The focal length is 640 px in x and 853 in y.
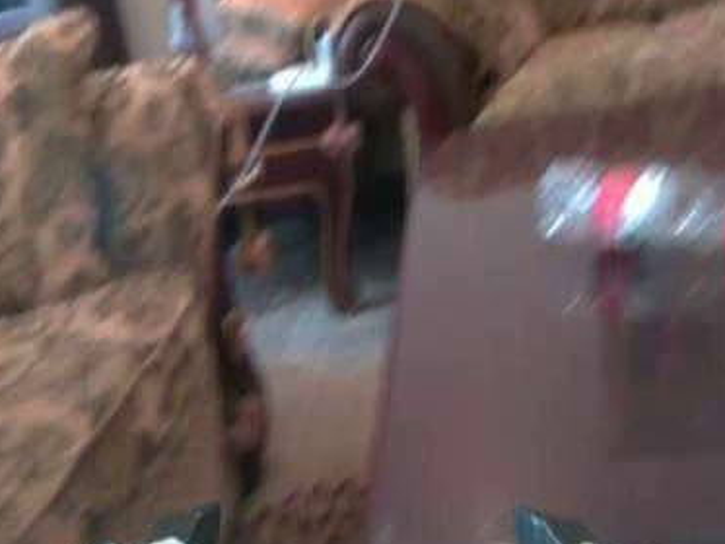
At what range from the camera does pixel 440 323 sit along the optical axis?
0.604 m

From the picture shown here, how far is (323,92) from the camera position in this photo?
65.02 inches

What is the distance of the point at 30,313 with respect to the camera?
3.210 feet

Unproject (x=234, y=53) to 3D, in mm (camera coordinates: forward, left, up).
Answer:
(2115, 432, 544)

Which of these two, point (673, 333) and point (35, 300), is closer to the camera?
point (673, 333)

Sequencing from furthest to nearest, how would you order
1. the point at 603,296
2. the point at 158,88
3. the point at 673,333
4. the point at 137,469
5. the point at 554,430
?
1. the point at 158,88
2. the point at 137,469
3. the point at 603,296
4. the point at 673,333
5. the point at 554,430

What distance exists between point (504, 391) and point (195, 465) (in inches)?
25.61

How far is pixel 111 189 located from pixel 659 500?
38.69 inches

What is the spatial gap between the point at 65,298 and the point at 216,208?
10.73 inches

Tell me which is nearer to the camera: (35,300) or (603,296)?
(603,296)

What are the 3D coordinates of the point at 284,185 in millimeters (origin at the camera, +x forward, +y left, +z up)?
(1757, 220, 178)

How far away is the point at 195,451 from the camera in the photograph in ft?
3.262

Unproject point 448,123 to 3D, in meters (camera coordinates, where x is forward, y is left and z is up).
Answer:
(1.561, -0.203, 0.269)

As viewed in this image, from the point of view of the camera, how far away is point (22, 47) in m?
1.088

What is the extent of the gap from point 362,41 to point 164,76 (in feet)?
1.794

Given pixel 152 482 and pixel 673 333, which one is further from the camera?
pixel 152 482

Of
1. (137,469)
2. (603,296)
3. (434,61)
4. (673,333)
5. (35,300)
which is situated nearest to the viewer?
(673,333)

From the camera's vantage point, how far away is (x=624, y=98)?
1.426m

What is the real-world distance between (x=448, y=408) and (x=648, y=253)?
0.273 metres

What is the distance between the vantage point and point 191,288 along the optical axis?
3.316 feet

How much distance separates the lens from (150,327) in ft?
2.980

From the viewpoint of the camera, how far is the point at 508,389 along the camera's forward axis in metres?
0.502

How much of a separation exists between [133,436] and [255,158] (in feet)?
3.405
